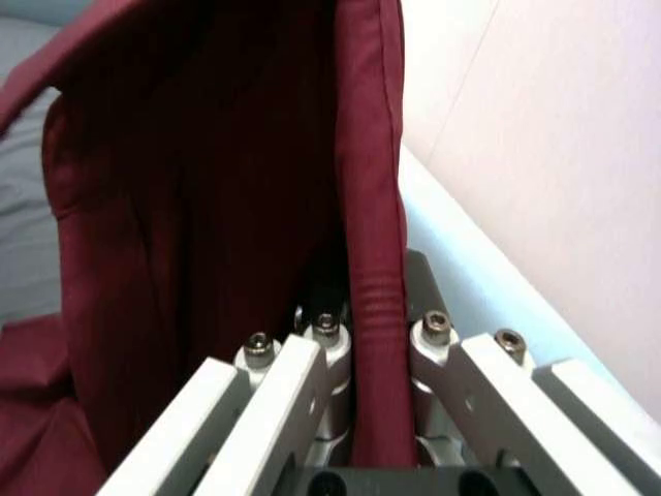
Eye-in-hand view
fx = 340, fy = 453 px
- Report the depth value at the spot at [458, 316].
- approx. 0.543 m
